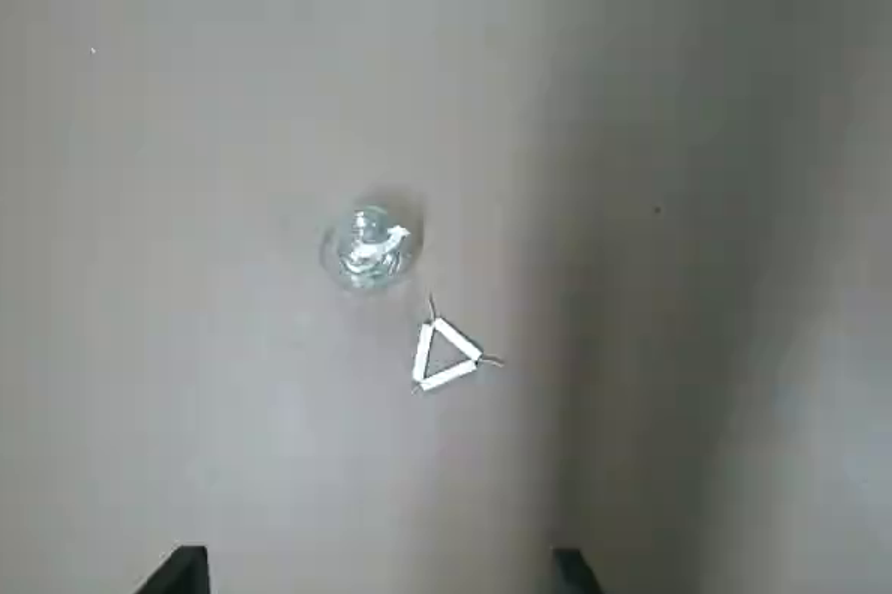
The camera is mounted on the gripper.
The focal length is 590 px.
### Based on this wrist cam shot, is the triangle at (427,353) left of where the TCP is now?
No

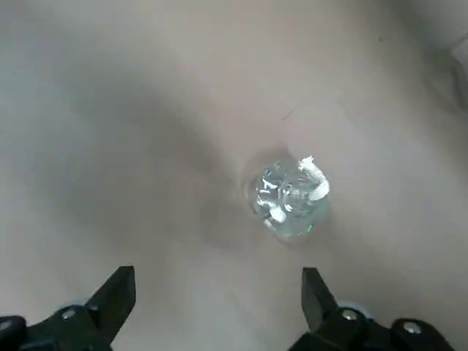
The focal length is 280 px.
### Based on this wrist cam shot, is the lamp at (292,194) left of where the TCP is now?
No

